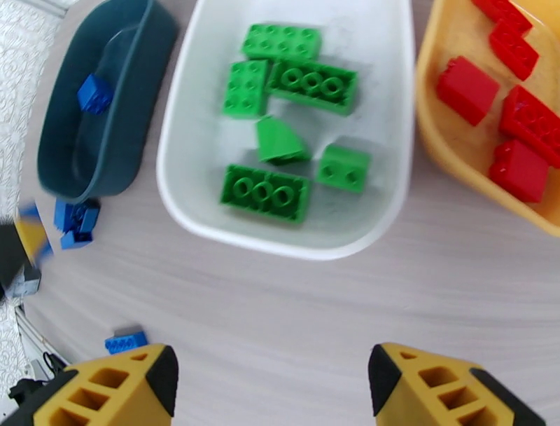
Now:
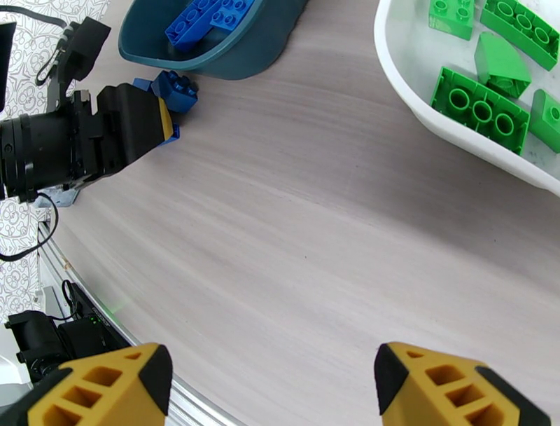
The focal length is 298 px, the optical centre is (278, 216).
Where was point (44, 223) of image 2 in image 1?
[19, 307]
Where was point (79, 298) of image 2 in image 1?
[58, 364]
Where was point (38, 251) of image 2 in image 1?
[19, 332]
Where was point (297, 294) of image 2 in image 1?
[183, 340]
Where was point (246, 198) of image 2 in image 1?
[138, 279]
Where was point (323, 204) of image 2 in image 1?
[180, 278]
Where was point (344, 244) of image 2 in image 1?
[199, 302]
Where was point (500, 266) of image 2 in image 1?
[315, 302]
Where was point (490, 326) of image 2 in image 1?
[325, 348]
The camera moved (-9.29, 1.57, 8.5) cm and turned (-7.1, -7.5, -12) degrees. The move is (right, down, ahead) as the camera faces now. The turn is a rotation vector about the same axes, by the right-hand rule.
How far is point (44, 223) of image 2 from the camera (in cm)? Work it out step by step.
Match in image 1: (19, 307)
Lens distortion: too large to triangulate
Depth ≈ 46.3 cm
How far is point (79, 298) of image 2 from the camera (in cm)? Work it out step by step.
Match in image 1: (58, 364)
Lens distortion: too large to triangulate
Depth ≈ 34.6 cm
